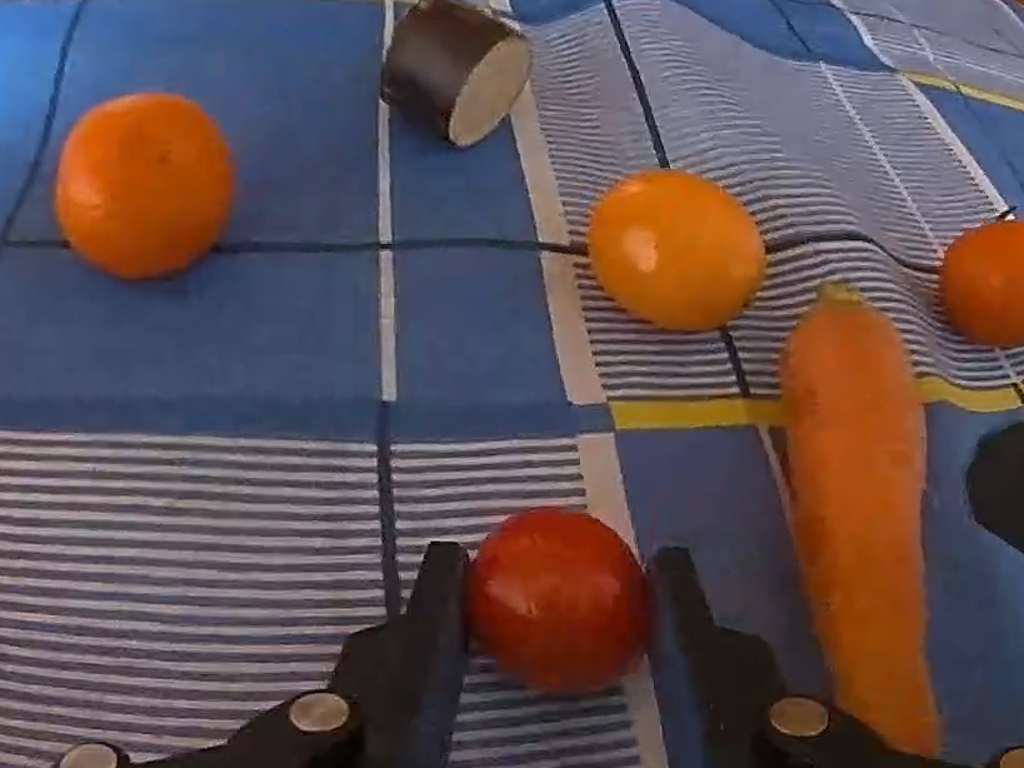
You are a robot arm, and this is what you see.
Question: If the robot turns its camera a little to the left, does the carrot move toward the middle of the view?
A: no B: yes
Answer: A

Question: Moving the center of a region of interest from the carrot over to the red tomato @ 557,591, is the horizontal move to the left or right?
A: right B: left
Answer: B

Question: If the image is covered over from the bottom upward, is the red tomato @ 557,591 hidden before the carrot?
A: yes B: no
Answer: A

